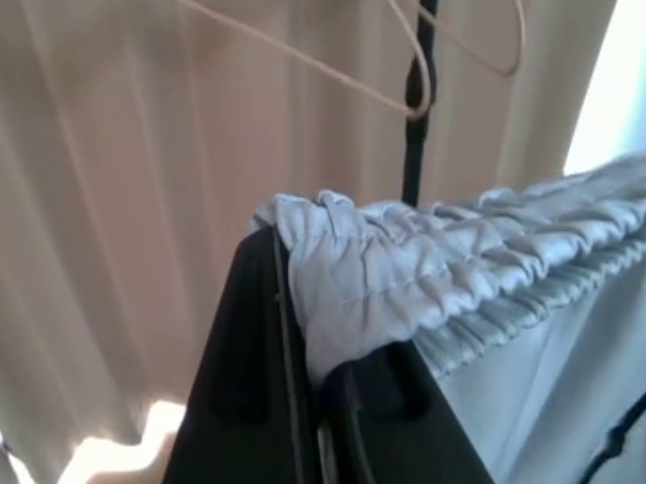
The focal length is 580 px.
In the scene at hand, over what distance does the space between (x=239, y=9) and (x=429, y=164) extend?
547 millimetres

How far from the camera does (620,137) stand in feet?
4.399

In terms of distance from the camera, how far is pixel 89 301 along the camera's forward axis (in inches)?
37.63

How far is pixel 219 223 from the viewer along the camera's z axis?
101.1 cm

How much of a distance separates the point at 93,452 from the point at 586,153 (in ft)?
4.188

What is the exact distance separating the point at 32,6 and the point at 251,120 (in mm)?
358

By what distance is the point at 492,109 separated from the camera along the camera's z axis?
1.244m

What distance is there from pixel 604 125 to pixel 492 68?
1.161 feet

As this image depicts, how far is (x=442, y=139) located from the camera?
1.216m

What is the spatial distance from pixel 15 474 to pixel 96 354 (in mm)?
303

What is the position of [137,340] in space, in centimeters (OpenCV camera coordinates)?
(-35.5, 18.8, 106.9)

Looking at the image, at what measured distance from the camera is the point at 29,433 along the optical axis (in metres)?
1.032

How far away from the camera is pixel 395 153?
3.797ft

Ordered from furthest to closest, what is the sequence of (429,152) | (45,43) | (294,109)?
(429,152) → (294,109) → (45,43)

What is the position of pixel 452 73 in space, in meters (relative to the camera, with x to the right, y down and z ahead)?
(0.236, -0.312, 1.136)

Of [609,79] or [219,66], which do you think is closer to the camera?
[219,66]

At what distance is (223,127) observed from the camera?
92.1cm

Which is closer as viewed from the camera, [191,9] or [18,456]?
[191,9]

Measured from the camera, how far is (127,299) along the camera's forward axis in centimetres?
100.4

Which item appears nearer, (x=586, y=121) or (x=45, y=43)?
(x=45, y=43)

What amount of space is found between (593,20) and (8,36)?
1084 mm

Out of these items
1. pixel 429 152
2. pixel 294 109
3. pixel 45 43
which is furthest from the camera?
pixel 429 152

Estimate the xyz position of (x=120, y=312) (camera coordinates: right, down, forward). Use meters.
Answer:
(-0.368, 0.127, 1.012)
